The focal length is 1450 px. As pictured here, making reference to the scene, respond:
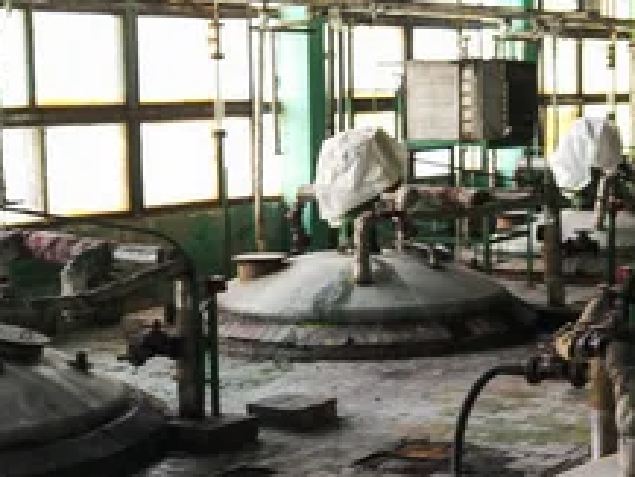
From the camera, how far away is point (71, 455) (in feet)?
28.6

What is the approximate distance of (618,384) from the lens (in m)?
5.67

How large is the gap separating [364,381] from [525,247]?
22.3ft

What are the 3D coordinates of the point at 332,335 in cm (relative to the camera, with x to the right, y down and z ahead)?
(13, 84, 1266)

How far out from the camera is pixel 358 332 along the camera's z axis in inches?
499

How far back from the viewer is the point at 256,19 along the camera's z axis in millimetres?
16564

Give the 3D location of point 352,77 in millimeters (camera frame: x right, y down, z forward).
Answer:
(455, -2051, 18596)

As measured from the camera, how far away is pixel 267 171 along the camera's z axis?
17.4m

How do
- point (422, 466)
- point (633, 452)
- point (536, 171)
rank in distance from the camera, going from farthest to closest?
point (536, 171)
point (422, 466)
point (633, 452)

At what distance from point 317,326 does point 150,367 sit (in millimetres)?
1496

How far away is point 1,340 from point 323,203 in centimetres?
457

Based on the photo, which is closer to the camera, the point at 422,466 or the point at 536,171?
the point at 422,466

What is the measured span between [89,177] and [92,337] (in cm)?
227

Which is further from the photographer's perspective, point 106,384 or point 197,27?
point 197,27

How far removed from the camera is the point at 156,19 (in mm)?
16040

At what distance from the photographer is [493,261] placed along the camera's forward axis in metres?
17.2

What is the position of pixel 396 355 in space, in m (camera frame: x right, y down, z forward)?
(0.68, 1.01, 12.49)

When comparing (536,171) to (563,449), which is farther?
(536,171)

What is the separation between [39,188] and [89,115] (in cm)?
99

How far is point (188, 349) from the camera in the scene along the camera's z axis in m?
9.59

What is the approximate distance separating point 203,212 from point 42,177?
7.28 ft

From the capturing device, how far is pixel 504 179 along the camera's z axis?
18.8 meters

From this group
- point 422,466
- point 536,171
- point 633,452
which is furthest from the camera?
point 536,171
